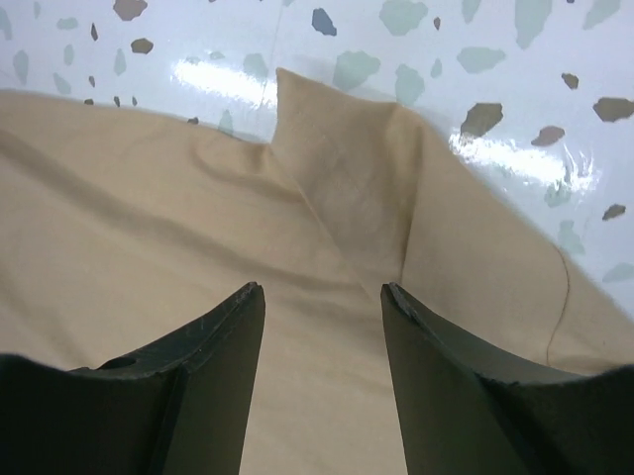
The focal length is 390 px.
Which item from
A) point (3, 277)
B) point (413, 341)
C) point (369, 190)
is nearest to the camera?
point (413, 341)

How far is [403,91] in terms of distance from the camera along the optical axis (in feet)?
0.632

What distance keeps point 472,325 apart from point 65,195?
0.263 meters

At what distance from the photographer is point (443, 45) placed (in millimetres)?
184

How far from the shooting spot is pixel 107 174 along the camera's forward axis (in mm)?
241

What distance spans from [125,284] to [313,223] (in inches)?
5.41

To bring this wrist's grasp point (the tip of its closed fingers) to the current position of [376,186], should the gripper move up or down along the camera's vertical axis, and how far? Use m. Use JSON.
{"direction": "up", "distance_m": 0.047}

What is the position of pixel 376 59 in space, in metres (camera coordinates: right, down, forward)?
(0.026, -0.091, 0.192)

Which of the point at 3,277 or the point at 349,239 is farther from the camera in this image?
the point at 3,277

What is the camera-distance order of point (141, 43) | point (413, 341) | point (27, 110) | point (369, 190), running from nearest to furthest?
point (413, 341) → point (369, 190) → point (141, 43) → point (27, 110)

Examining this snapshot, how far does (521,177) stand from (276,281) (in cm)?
14.3

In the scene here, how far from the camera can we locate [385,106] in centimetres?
19.4

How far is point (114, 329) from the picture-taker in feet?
0.878

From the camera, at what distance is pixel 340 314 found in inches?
8.97

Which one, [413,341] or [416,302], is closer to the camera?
[413,341]

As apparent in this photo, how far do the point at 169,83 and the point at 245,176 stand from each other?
0.221 feet

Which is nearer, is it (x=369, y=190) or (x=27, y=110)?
(x=369, y=190)

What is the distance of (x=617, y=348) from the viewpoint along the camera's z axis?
0.198 meters

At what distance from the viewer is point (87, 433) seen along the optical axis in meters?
0.046

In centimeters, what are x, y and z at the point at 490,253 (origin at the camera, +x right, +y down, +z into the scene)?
(8.6, 0.5, 20.1)

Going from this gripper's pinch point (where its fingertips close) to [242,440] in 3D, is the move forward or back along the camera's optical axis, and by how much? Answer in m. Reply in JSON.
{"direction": "back", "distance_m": 0.037}

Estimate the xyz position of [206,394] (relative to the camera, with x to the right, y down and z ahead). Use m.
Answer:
(-0.024, 0.031, 0.079)

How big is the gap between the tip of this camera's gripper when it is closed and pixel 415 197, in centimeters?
8.1

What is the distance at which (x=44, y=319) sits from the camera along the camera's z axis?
28.0 centimetres

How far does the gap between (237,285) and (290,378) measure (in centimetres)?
6.8

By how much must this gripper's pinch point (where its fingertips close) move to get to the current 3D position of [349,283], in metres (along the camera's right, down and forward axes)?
(0.015, 0.005, 0.073)

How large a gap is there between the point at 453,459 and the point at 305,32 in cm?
19.6
